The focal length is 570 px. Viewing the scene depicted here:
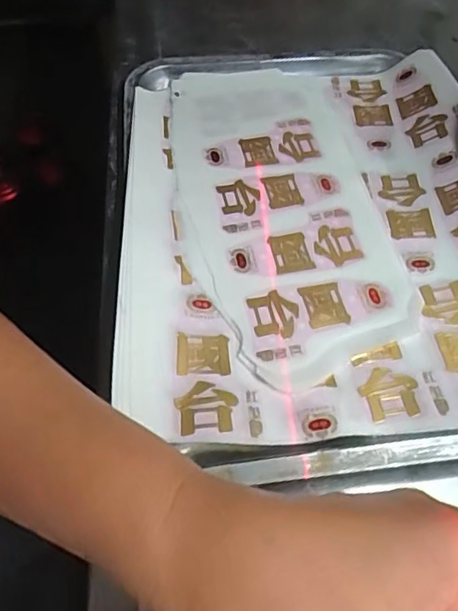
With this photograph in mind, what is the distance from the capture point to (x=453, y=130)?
1.365 feet

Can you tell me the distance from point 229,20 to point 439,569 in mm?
518

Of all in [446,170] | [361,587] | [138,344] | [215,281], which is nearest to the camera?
[361,587]

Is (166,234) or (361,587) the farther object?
(166,234)

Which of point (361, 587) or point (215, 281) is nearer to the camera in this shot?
point (361, 587)

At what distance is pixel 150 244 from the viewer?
0.365 metres

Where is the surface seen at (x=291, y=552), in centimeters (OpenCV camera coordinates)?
(1.7, 6.5, 16.9)

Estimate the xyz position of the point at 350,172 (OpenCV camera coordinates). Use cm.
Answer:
(9.2, -10.1, 41.5)

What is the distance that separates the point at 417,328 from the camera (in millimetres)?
352

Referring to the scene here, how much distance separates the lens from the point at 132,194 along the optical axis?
385 millimetres

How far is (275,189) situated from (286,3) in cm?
28.0

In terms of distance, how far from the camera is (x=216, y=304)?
1.171 feet

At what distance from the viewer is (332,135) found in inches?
17.10

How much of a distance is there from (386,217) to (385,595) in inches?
11.06

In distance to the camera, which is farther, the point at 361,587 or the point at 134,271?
the point at 134,271

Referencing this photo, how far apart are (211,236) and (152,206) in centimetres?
4.5

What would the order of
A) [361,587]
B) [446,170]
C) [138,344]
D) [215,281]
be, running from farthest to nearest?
[446,170], [215,281], [138,344], [361,587]

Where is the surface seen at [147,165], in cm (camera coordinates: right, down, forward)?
(-6.0, -10.3, 40.4)

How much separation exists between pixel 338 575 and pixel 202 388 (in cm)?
17.0

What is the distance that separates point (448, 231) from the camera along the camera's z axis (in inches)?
15.24

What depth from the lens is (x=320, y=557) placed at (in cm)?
16.8

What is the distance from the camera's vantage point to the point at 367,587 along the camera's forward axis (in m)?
0.164

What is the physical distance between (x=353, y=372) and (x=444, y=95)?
248 millimetres
